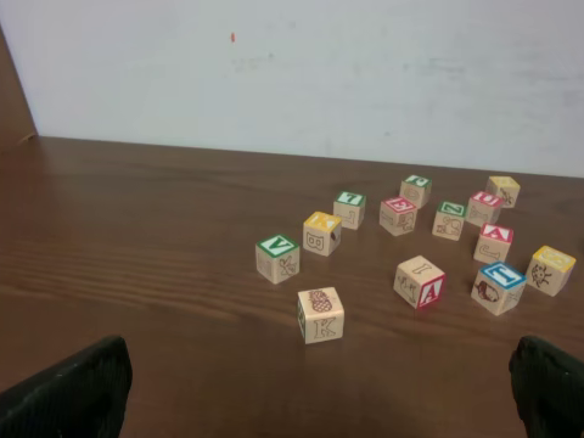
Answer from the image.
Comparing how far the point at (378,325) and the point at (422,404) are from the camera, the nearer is the point at (422,404).
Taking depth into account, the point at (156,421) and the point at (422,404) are 173 mm apart.
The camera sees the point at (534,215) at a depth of 468 mm.
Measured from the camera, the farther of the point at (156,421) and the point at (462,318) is the point at (462,318).
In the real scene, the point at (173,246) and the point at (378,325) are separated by 224 mm, point to point.
